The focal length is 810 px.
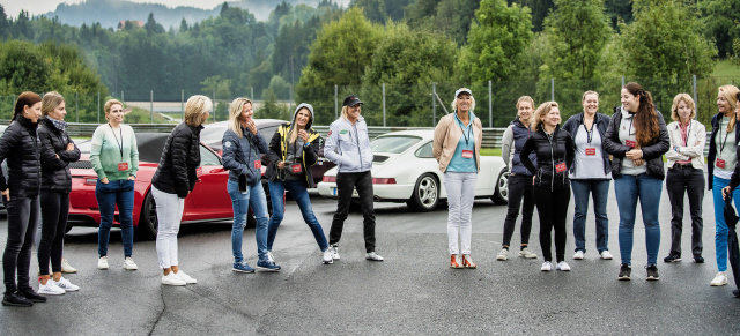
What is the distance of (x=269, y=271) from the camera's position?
27.3ft

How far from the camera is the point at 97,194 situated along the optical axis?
28.0 ft

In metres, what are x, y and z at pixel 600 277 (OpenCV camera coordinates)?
(2.23, 1.06, 7.85)

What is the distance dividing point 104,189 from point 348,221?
190 inches

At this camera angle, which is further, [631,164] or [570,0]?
[570,0]

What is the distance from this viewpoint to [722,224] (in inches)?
299

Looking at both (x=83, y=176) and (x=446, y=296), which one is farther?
(x=83, y=176)

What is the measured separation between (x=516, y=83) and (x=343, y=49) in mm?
25505

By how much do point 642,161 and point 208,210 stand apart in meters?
5.86

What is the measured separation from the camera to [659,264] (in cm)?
852

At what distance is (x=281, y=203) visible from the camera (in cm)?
877

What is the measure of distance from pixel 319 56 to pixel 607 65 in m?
22.4

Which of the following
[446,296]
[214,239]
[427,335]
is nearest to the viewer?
[427,335]

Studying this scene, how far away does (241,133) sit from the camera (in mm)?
8250

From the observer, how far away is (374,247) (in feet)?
29.4

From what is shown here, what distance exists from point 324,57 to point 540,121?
4741cm

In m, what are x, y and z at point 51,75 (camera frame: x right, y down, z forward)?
(-23.35, -6.78, 59.56)

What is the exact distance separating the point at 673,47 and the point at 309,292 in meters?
27.7

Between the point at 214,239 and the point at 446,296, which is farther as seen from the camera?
the point at 214,239

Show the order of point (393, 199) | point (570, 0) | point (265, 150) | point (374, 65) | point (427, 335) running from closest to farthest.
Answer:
point (427, 335), point (265, 150), point (393, 199), point (570, 0), point (374, 65)

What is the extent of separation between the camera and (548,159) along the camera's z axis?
8430mm

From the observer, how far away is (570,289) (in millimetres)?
7312

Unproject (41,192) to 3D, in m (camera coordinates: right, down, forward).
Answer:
(-2.88, 0.21, 7.12)
